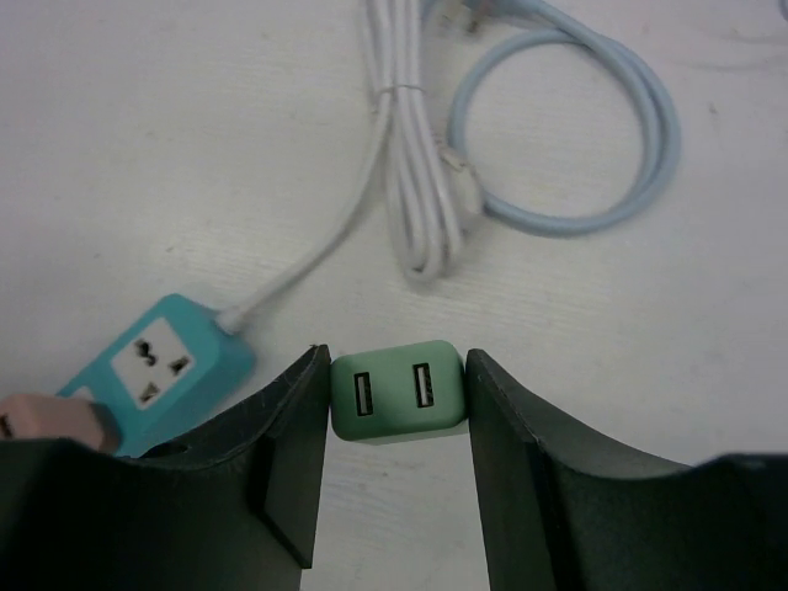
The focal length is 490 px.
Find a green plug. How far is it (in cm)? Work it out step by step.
Position in the image: (400, 390)
Endpoints: (390, 348), (403, 435)
Size in pixels = √((403 - 390)² + (435 - 348)²) = 88 px
True size ≈ 2.4 cm
Distance from the camera = focal length · true size / size in pixels = 490 · 2.4 / 88 = 13.4 cm
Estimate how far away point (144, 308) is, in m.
0.273
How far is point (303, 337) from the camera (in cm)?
26.6
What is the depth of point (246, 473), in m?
0.068
